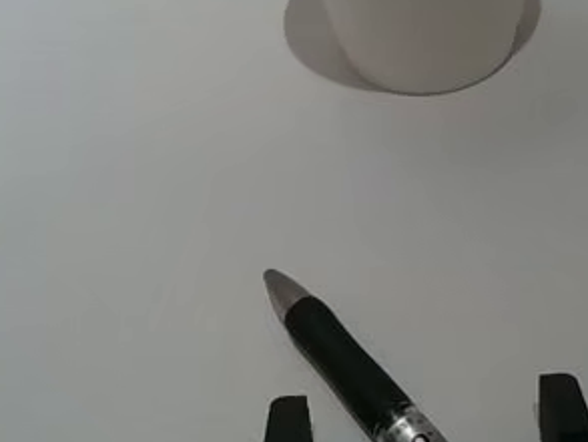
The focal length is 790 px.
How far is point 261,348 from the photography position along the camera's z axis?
0.675 ft

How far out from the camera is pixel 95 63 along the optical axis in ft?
0.95

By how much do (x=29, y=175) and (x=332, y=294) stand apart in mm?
110

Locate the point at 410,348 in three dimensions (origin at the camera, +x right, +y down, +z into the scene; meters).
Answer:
(0.029, 0.031, 0.197)

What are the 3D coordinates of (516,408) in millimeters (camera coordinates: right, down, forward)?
(52, 43, 182)

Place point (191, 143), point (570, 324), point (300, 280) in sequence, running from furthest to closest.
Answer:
point (191, 143) → point (300, 280) → point (570, 324)

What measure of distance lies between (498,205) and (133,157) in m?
0.12

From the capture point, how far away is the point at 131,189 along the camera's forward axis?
248 mm

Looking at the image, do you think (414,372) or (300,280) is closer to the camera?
(414,372)

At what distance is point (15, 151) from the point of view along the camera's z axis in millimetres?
268

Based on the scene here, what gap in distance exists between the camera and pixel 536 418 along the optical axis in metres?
0.18

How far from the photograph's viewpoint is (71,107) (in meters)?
0.28

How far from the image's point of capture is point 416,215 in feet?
0.72

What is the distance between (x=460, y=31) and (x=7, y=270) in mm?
148

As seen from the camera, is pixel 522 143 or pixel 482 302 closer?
pixel 482 302

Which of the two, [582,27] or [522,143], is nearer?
[522,143]

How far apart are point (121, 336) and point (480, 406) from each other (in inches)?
3.73

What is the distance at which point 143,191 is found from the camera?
0.809 feet

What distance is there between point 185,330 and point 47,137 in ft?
0.31

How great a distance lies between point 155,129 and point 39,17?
0.09 m

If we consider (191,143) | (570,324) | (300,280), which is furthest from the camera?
(191,143)

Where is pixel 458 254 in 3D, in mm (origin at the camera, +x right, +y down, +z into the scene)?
(44, 9, 211)

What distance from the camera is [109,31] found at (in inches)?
11.84
